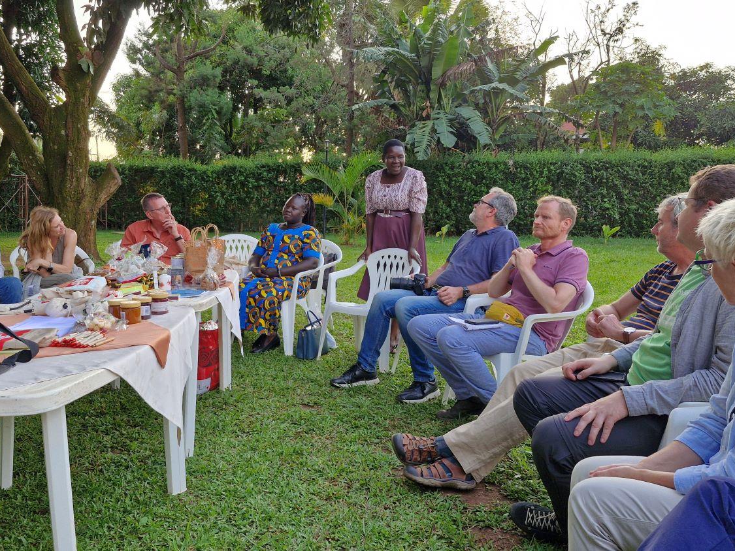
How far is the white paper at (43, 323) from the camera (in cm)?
262.3
